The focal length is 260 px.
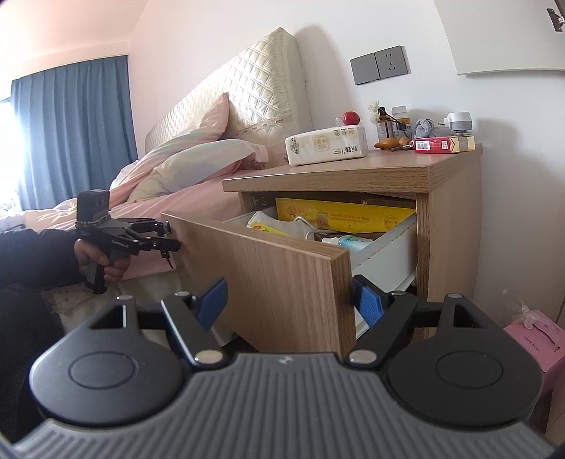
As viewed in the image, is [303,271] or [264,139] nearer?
[303,271]

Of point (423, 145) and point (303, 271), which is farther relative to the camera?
point (423, 145)

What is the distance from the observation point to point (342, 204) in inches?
15.02

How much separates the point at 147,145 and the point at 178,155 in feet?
5.284

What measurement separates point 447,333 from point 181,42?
189.9 cm

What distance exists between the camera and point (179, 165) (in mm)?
664

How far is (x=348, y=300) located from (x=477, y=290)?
71.2 cm

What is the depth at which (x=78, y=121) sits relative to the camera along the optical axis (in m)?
2.183

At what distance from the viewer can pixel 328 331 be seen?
129mm

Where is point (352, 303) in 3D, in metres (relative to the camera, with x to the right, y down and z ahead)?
(0.034, 0.043, 0.127)

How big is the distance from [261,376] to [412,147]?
0.520 meters

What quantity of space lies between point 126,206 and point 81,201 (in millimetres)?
251

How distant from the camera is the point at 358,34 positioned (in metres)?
0.620

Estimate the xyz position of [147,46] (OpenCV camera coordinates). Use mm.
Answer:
(-1327, -1638, 1832)

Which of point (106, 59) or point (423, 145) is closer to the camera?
point (423, 145)

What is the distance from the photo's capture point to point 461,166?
304 millimetres

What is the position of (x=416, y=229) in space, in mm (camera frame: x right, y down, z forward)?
(140, 12, 260)

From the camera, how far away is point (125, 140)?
2698mm

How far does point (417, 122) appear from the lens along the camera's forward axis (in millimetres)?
547

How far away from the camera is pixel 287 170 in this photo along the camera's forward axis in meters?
0.416

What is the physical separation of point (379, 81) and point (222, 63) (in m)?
0.825

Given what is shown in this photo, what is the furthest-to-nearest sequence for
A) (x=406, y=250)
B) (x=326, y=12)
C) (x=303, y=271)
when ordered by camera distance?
1. (x=326, y=12)
2. (x=406, y=250)
3. (x=303, y=271)

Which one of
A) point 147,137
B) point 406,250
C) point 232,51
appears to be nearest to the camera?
point 406,250
